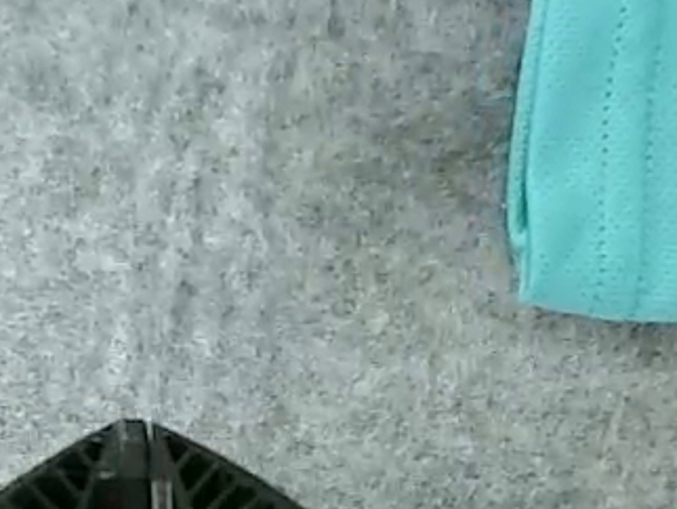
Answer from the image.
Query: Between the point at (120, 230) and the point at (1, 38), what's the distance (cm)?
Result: 4.0cm.
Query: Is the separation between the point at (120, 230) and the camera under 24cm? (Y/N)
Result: Y.
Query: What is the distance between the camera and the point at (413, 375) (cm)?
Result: 18.8cm.
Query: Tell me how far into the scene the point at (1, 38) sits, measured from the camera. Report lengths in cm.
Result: 16.2cm.
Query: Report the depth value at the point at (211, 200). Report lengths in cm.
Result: 17.4cm.
